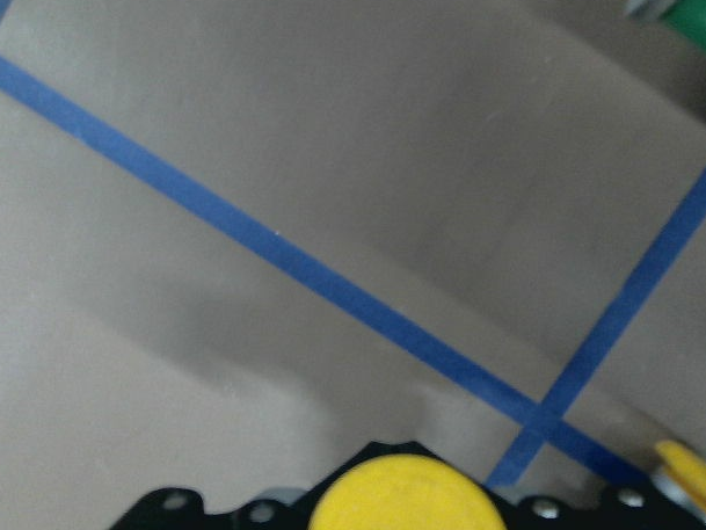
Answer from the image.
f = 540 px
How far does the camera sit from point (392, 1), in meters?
Approximately 0.179 m
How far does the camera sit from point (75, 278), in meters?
Approximately 0.194 m
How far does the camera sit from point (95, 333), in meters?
Approximately 0.196 m
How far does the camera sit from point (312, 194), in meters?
Approximately 0.187 m
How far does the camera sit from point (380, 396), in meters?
Approximately 0.195 m
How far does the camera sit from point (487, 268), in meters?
Approximately 0.188 m
